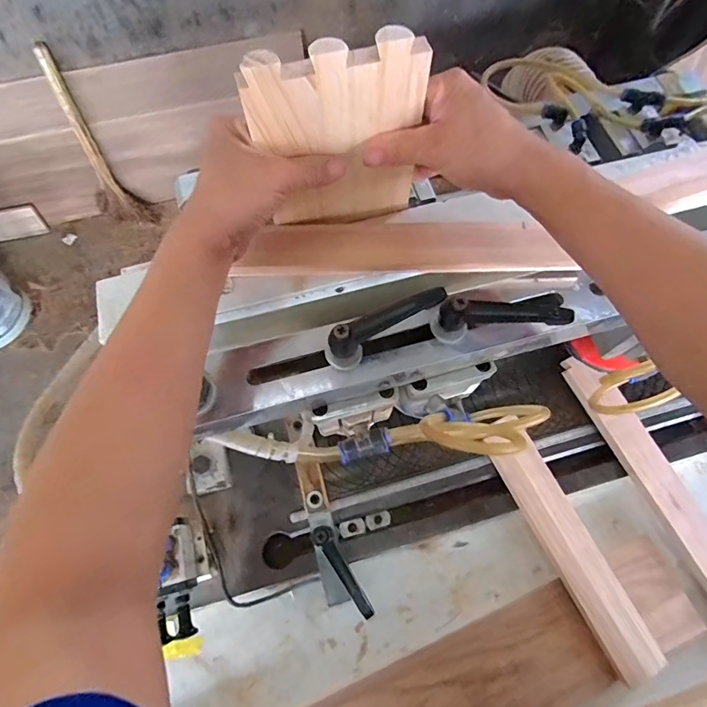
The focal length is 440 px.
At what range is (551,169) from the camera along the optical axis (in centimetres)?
27.5

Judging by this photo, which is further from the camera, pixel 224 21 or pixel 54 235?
pixel 54 235

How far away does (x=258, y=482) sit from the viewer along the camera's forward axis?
18.98 inches

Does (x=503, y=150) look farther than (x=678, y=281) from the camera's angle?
Yes

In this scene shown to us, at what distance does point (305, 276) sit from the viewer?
370 mm

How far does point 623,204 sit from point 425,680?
0.46 m

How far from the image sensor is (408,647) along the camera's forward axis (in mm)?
455

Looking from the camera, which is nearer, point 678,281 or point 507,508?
point 678,281

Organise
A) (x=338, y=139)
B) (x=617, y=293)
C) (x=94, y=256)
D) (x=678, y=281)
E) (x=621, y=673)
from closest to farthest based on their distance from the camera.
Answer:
(x=678, y=281)
(x=617, y=293)
(x=338, y=139)
(x=621, y=673)
(x=94, y=256)

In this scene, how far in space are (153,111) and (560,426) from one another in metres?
1.55

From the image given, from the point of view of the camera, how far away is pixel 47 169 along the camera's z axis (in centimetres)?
148.6

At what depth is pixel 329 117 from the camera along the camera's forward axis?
28.8cm

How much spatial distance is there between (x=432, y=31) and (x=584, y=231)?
5.711 ft

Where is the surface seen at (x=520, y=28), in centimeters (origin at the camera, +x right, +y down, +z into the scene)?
(58.5, -113.8, 152.8)

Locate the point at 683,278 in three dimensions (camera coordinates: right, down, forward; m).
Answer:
(0.181, -0.041, 0.239)

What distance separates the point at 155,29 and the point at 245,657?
61.07 inches

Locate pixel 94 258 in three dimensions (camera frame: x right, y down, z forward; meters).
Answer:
(-0.906, -0.333, 1.527)

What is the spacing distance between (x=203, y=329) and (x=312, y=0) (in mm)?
1473

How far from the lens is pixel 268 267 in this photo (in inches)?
14.56

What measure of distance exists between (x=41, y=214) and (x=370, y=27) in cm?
132.7

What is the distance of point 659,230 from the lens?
0.24m

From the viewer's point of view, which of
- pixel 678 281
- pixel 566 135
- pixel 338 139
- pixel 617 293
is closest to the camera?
pixel 678 281

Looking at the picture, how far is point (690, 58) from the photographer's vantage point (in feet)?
3.98
